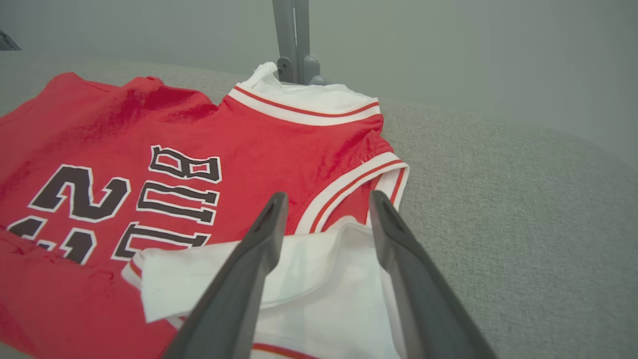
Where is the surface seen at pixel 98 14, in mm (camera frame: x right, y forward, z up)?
(-562, 593, 418)

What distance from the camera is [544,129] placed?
286 mm

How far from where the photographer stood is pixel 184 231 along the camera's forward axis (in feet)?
0.555

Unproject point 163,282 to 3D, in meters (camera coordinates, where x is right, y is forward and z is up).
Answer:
(-0.075, 0.117, -0.050)

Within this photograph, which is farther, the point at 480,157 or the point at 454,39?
the point at 454,39

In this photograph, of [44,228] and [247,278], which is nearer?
[247,278]

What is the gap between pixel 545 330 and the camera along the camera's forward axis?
0.484 ft

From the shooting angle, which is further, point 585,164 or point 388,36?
point 388,36

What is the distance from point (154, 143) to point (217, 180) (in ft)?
0.229

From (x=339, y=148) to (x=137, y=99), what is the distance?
0.190m

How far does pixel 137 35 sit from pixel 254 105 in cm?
63.0

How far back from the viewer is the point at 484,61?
18.73 inches

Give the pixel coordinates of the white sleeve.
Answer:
[319, 269]

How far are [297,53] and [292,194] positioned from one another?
19.23 inches

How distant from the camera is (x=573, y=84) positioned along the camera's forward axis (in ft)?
1.496

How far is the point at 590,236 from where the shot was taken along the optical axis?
0.619ft

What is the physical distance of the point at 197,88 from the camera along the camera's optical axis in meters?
0.294

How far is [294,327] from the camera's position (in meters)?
0.131

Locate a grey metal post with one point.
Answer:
(294,40)
